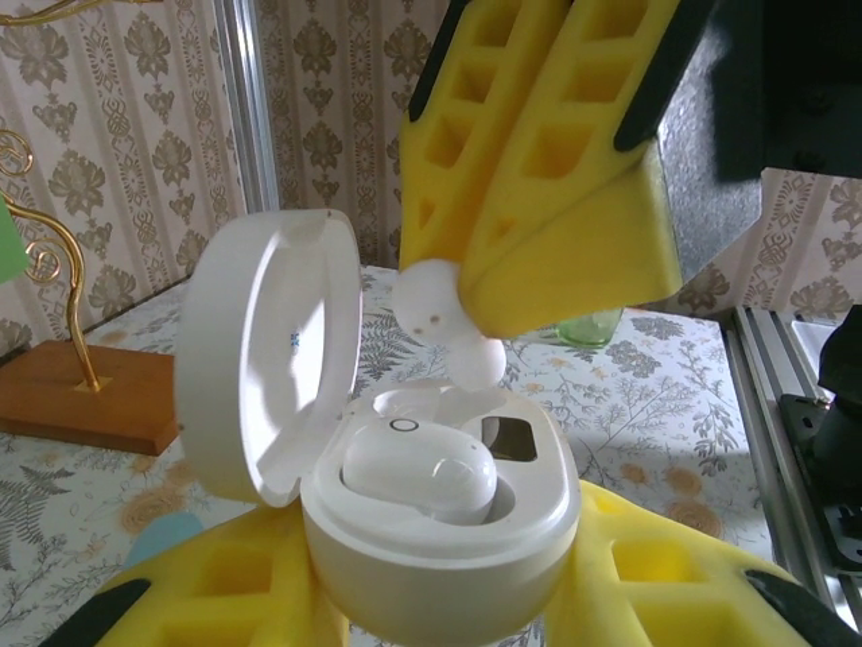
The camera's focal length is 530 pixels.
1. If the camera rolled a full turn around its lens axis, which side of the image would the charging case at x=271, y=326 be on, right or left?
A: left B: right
A
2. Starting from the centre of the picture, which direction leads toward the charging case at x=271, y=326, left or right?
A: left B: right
A
